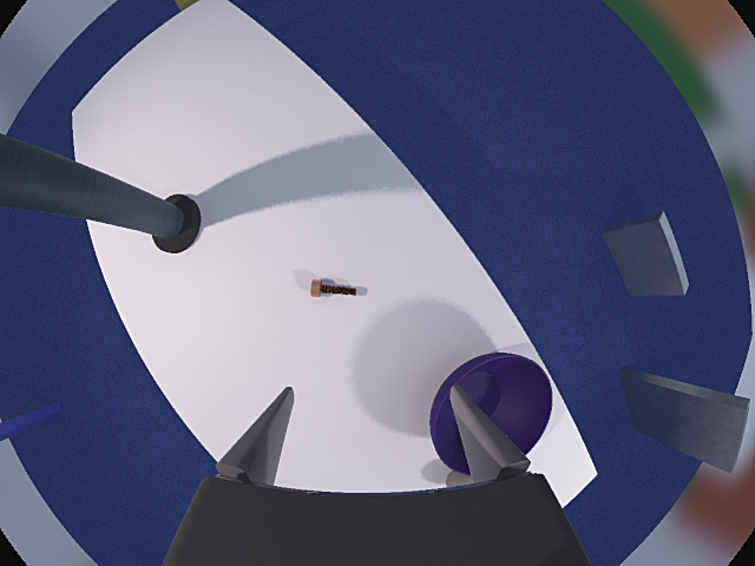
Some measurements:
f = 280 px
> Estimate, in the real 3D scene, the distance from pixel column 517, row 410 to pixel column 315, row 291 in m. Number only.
0.33
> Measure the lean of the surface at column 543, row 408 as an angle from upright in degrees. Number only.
6
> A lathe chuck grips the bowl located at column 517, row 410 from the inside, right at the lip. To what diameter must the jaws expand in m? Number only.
0.16
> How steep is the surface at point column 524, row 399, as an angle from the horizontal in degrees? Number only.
58
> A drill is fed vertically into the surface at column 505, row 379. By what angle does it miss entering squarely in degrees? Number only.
42
